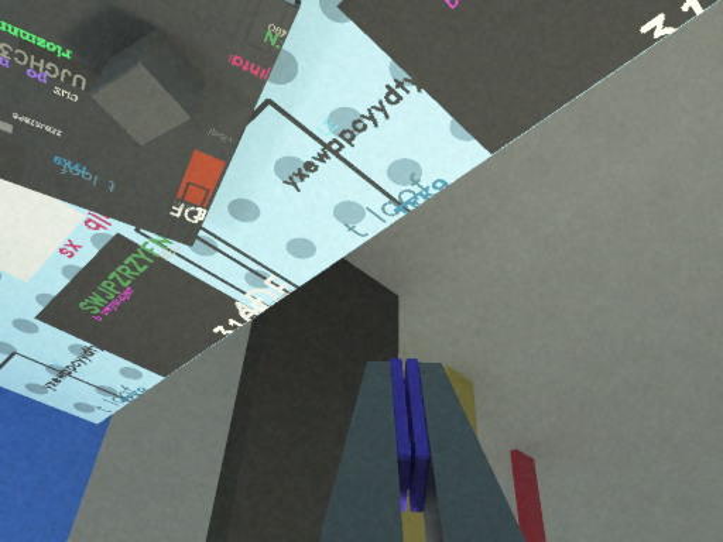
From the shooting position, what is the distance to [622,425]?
2.351 metres

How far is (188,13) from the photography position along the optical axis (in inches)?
10.56

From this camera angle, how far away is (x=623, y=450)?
8.234ft

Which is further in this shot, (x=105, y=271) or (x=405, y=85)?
(x=105, y=271)

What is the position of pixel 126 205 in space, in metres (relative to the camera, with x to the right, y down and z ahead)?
(-0.139, -0.039, 0.358)

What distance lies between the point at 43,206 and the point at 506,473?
265.7cm

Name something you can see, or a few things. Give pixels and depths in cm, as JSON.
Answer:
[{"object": "block", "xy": [148, 88], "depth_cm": 26.1}, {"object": "book", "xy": [89, 143], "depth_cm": 32.5}]

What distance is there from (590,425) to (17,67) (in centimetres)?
242.9

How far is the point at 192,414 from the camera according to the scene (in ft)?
8.050

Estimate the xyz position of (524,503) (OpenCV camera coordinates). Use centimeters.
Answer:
(64.3, 91.6, 239.2)

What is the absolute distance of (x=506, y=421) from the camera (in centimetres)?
237.1

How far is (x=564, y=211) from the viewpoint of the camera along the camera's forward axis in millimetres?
1540

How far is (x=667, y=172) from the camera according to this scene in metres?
1.435

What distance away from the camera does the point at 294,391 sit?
1341 millimetres

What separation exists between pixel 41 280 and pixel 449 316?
1524 mm

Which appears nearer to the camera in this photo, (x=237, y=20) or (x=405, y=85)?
(x=237, y=20)

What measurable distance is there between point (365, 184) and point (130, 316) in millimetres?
241

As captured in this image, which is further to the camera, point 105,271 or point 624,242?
point 624,242
